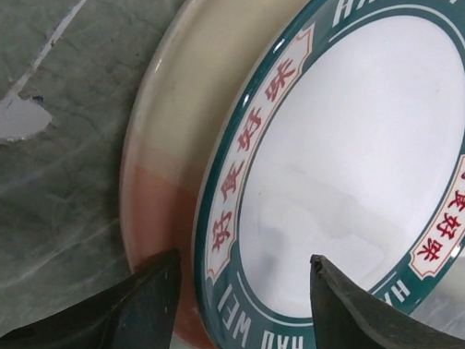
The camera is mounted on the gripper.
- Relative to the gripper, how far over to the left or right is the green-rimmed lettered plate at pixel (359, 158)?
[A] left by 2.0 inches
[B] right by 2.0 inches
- [B] right by 2.0 inches
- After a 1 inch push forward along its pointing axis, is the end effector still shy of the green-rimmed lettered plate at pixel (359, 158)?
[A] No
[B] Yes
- [B] Yes
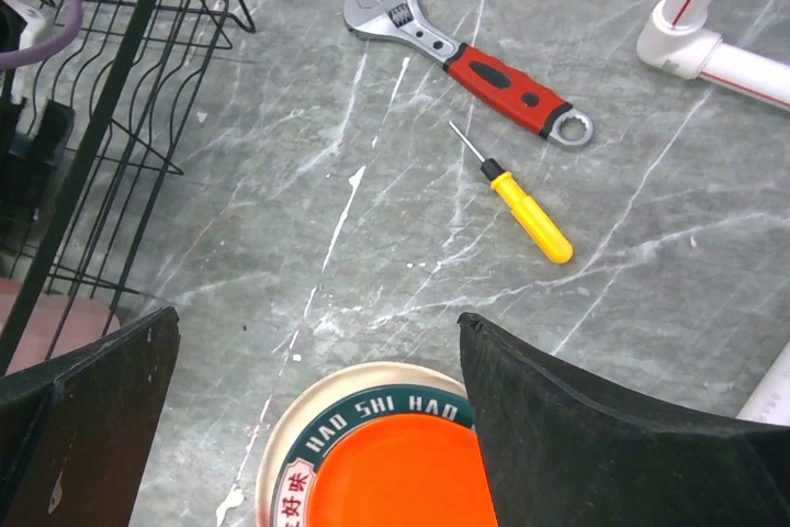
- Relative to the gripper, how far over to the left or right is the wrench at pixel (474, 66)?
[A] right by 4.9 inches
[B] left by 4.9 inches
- [A] right by 4.9 inches
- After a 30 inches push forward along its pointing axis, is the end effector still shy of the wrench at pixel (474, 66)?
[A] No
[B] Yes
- [A] No
